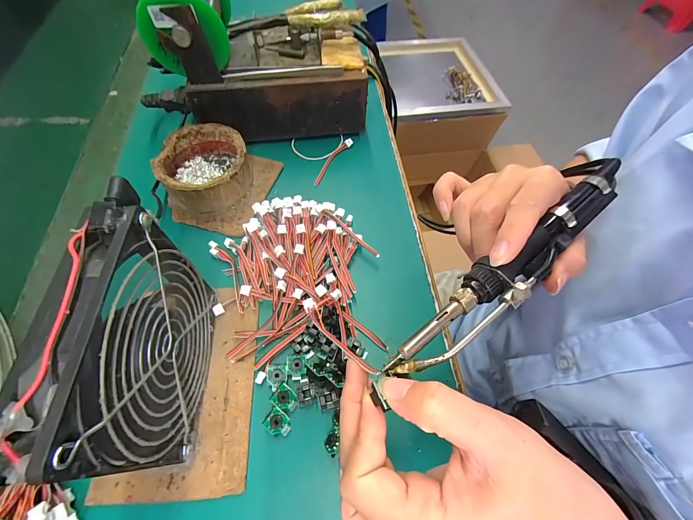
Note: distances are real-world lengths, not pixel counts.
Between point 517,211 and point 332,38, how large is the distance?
27.6 centimetres

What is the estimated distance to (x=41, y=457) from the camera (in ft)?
0.350

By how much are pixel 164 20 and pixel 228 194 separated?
5.64 inches

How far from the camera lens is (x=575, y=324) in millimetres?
216

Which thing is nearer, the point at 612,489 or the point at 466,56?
the point at 612,489

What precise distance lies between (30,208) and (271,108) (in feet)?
0.869

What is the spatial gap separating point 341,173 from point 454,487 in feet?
1.010

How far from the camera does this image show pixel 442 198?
0.220 m

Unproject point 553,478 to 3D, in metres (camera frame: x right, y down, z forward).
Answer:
(0.083, 0.088, 0.127)

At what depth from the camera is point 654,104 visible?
268 mm

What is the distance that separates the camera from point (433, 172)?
1164 mm

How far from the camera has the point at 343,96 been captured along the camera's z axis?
326 mm

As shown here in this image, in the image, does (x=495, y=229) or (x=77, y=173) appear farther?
(x=77, y=173)

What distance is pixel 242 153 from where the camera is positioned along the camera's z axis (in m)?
0.295

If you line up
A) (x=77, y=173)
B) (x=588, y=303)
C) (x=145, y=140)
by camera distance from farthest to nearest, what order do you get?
(x=145, y=140) → (x=77, y=173) → (x=588, y=303)

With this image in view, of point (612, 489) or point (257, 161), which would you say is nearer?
point (612, 489)

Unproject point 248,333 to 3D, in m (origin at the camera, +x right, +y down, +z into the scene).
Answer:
(-0.076, 0.058, 0.245)

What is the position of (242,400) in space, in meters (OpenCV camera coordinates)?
(-0.075, 0.101, 0.226)

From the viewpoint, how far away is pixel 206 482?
20.1cm

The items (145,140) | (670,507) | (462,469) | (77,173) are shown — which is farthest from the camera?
(145,140)

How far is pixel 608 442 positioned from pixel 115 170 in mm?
485

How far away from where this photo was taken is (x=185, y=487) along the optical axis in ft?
0.657

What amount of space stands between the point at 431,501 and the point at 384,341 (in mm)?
133
